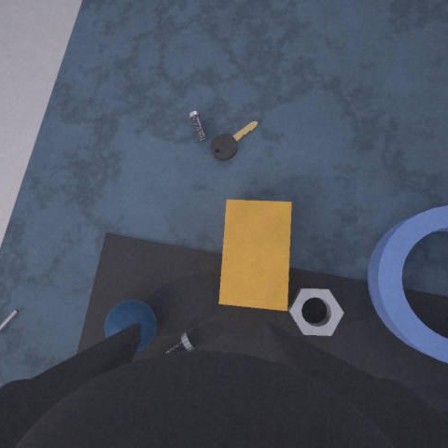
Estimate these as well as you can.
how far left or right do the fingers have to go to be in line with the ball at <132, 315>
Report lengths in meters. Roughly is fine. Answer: 0.05 meters to the left
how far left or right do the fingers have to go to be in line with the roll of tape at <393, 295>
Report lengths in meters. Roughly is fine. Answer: 0.13 meters to the right
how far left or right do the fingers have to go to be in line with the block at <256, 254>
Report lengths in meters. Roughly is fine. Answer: 0.04 meters to the right
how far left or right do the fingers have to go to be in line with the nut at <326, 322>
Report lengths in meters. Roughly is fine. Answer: 0.09 meters to the right
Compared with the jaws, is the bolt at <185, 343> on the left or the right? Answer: Left
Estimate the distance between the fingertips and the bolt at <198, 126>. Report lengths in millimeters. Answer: 194 millimeters
